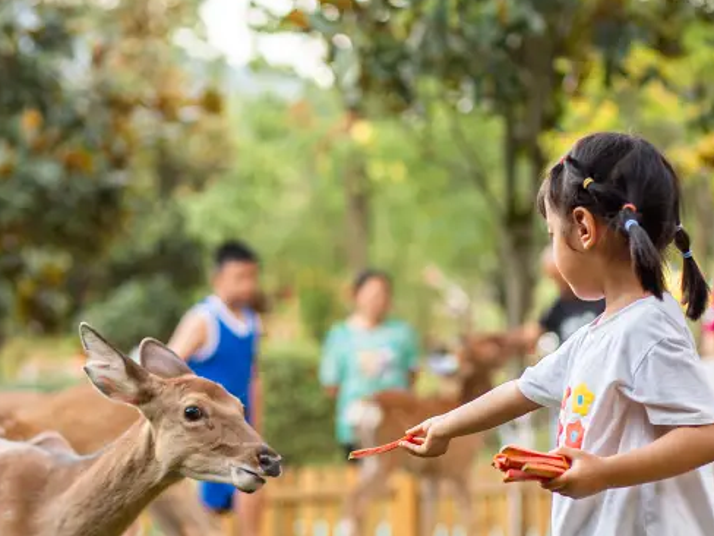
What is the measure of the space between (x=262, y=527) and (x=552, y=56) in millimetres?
4050

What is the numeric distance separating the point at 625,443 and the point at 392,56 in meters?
6.65

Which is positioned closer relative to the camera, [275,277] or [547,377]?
[547,377]

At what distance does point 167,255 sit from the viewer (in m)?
24.1

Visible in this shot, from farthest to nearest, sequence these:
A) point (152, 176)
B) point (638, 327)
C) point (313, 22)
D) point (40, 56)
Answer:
point (152, 176) → point (40, 56) → point (313, 22) → point (638, 327)

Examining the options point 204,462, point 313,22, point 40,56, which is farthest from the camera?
point 40,56

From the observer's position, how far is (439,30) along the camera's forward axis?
904 centimetres

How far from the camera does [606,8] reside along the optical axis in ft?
31.5

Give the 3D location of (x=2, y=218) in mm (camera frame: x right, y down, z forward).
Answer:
(-2403, -333, 10153)

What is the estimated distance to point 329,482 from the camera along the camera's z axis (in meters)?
11.5

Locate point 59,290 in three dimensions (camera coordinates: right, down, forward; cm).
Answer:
(-233, 18, 1171)

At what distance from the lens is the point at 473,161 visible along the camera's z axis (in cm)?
1206

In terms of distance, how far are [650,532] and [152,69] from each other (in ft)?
79.4

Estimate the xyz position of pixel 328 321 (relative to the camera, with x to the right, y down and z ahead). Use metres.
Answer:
(-0.61, 1.15, 32.42)

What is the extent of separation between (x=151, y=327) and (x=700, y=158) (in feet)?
36.9

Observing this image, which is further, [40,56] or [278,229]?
[278,229]

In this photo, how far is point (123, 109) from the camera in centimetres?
1115

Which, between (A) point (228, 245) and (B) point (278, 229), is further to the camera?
(B) point (278, 229)

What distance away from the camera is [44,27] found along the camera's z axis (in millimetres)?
10537

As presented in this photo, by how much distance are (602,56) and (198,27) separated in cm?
1981

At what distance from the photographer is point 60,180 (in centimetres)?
1042

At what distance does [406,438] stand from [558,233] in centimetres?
60

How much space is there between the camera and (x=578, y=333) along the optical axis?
3623mm
